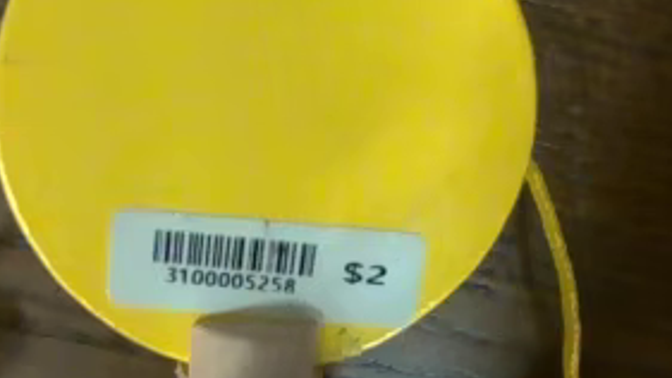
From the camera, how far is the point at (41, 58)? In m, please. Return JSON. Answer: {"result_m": 0.07}
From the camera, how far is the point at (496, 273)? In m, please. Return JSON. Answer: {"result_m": 0.09}
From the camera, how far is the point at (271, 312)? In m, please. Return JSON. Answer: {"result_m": 0.07}
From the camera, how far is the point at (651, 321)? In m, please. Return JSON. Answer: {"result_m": 0.09}
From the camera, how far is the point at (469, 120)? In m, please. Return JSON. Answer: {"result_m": 0.07}
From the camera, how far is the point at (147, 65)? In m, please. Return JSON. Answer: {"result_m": 0.07}
